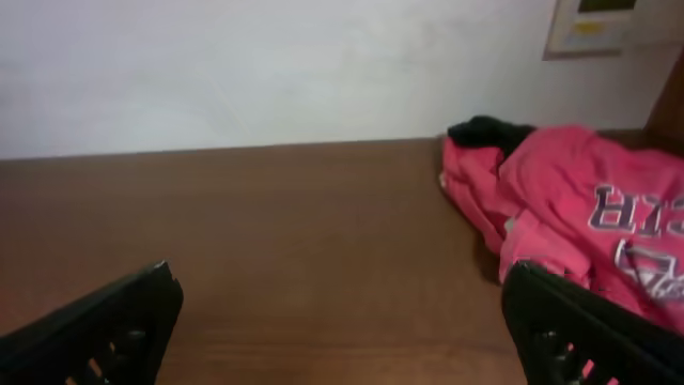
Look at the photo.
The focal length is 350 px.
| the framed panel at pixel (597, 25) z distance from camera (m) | 0.538 |
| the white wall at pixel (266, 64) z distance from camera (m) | 0.567 |
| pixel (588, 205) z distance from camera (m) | 0.329 |
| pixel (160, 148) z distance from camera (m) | 0.645 |
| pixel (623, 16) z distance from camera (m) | 0.532 |
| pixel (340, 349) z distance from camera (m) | 0.295 |
